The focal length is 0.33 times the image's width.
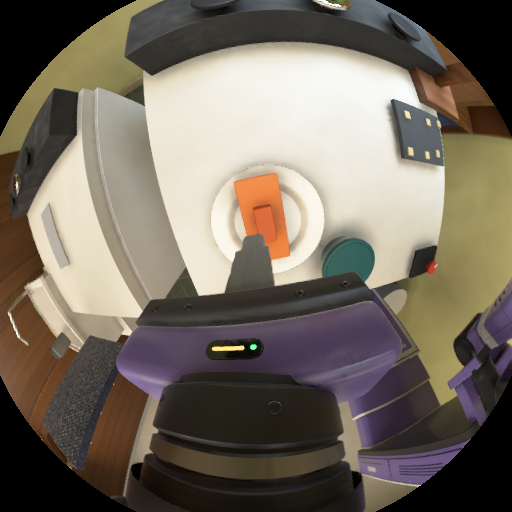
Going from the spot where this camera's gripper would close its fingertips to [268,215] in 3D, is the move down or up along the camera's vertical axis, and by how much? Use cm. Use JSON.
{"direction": "up", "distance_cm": 4.1}

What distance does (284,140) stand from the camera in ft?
0.70

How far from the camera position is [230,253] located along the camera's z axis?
0.28 meters

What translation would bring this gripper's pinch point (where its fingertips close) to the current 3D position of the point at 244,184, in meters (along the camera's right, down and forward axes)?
(-0.014, -0.083, 0.027)

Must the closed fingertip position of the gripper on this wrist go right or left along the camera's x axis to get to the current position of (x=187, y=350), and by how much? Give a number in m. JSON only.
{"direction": "left", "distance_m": 0.023}

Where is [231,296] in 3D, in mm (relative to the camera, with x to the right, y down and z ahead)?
(-11, 18, 75)

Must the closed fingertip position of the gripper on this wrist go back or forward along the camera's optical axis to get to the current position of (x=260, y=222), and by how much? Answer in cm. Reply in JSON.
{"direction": "forward", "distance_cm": 3.6}

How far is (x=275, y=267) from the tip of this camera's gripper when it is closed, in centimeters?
11.5

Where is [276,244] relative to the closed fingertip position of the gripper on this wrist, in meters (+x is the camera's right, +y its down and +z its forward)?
(0.032, -0.005, 0.072)

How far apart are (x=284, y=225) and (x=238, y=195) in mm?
79

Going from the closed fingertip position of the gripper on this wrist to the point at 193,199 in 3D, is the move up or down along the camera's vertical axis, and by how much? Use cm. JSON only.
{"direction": "up", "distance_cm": 8.0}

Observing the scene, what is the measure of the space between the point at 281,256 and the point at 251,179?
126 millimetres

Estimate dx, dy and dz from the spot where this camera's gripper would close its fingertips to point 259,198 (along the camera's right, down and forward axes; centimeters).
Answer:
(0.6, -6.6, 3.7)

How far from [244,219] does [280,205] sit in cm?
5.4

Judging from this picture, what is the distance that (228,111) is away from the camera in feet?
0.63

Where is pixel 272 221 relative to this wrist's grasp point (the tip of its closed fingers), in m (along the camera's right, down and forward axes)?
(0.023, -0.033, 0.036)

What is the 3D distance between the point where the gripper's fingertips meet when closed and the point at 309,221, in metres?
0.12

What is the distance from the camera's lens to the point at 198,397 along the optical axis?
0.092ft

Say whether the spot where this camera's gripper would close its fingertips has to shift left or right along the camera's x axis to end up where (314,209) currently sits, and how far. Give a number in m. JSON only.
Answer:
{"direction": "right", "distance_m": 0.091}

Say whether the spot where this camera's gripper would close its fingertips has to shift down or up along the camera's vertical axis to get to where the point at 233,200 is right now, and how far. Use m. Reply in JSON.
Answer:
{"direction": "up", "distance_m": 0.070}
